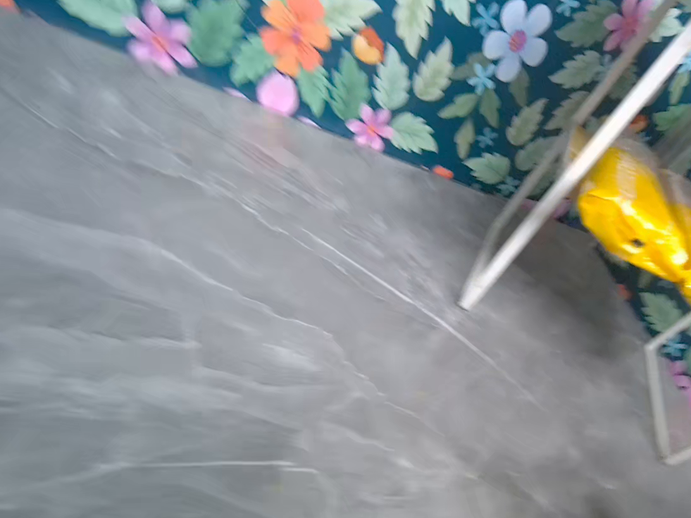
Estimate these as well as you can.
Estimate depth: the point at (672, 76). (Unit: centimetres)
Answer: 58.8 centimetres
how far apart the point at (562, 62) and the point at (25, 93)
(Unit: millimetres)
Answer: 577 millimetres
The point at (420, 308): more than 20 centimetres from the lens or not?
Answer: yes
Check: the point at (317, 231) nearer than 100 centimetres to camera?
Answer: yes
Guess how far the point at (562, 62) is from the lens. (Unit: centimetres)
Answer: 56.2 centimetres
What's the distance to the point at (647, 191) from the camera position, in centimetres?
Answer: 30.6 centimetres
